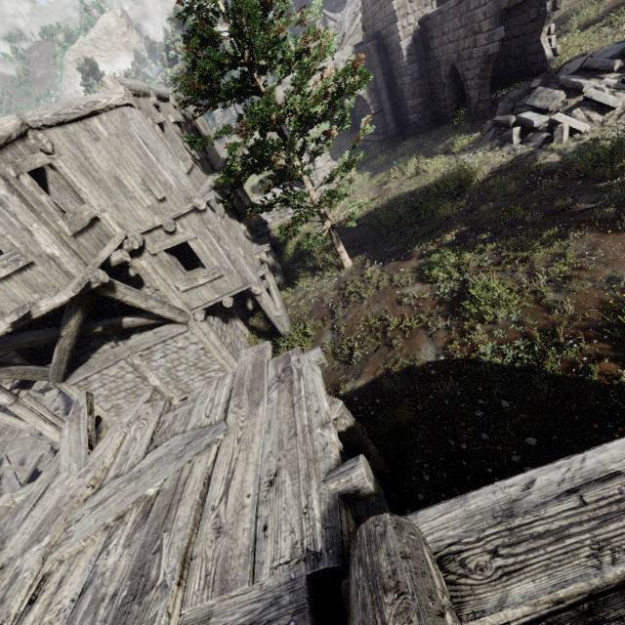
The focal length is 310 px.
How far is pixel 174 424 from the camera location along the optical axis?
12.8 ft

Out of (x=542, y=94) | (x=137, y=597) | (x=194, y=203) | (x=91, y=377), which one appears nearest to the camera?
(x=137, y=597)

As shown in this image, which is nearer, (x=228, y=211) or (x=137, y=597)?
(x=137, y=597)

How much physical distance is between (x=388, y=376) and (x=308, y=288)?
6.99m

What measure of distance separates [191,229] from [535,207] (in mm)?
9757

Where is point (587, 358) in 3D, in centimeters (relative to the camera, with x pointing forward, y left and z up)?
(556, -489, -83)

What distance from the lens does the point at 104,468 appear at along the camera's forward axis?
11.8 ft

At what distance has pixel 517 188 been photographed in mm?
9992

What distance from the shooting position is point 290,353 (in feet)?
13.8

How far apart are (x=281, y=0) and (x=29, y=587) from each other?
1136 cm

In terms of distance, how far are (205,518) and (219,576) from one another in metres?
0.50

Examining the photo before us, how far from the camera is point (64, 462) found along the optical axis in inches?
164

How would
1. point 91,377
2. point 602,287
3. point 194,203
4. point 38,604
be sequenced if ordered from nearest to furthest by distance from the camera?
point 38,604
point 602,287
point 194,203
point 91,377

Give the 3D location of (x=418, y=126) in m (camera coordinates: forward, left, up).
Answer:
(19.47, -6.60, 11.59)

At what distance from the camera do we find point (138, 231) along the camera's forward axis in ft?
27.2

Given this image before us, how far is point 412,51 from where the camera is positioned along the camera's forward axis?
1738 cm

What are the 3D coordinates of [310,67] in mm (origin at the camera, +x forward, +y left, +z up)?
(7512, 59, 5880)

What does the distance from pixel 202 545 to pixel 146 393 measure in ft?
11.0

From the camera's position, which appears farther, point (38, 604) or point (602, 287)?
point (602, 287)

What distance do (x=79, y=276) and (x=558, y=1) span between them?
2070cm

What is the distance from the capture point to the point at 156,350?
1014 centimetres

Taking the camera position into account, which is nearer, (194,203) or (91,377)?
(194,203)

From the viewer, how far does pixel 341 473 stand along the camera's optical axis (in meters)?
2.32
